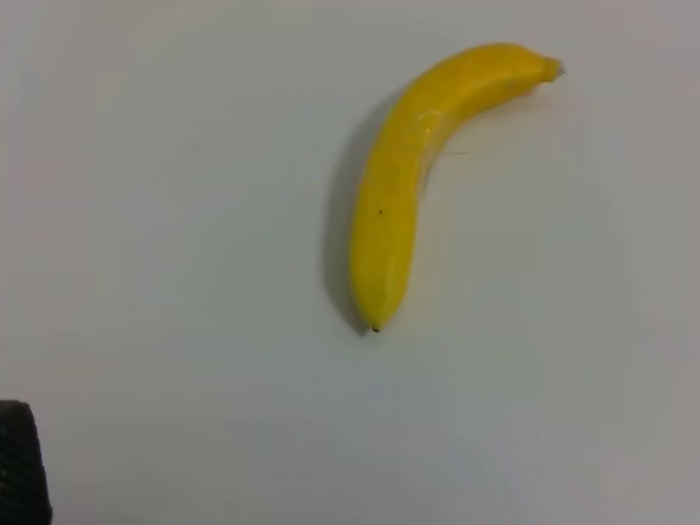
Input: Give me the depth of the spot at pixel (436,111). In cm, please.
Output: I'd estimate 43.3 cm.
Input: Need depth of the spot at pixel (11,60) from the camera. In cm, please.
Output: About 49.4 cm from the camera.
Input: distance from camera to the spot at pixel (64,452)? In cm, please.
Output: It's 37.1 cm away.
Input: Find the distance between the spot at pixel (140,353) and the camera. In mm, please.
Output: Around 393 mm.
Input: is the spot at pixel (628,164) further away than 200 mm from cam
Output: Yes.
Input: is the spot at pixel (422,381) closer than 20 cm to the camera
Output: No.
